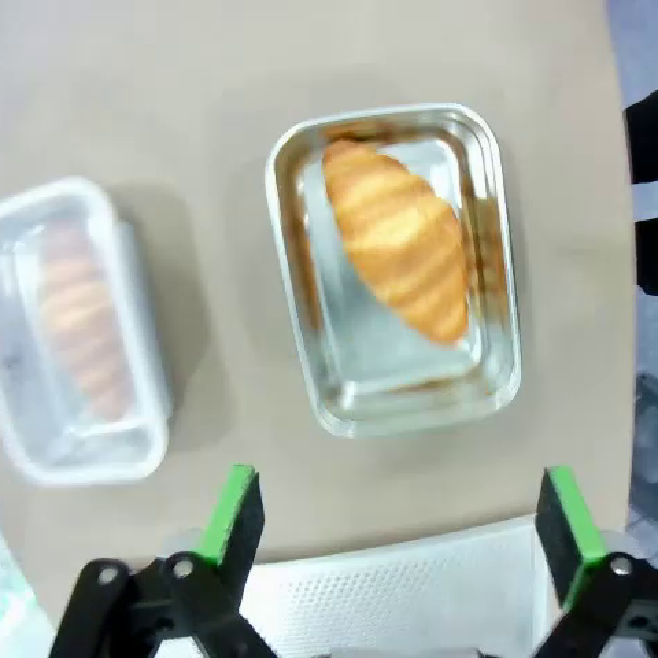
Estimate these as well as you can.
Does the container @ (411, 413) measure more than 17cm in width?
Answer: no
For the croissant to reach the container @ (411, 413), which vertical direction in the image does it need to move?
Answer: down
